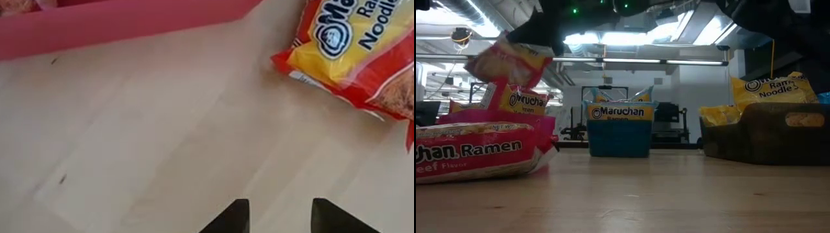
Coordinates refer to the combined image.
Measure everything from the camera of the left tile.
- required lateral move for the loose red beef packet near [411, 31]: right
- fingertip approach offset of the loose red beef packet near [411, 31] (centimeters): 11
